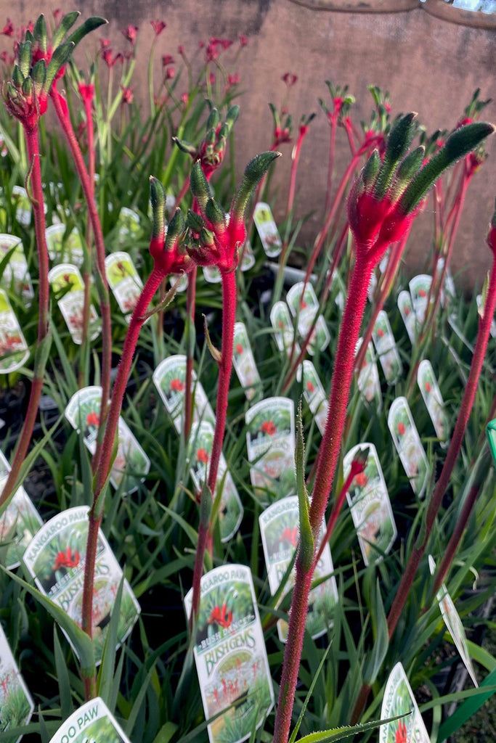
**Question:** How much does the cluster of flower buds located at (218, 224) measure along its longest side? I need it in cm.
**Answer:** It's about 7.1cm long.

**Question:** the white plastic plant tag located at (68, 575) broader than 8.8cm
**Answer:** No.

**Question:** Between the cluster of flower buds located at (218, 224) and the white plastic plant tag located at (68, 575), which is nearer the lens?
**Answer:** the cluster of flower buds

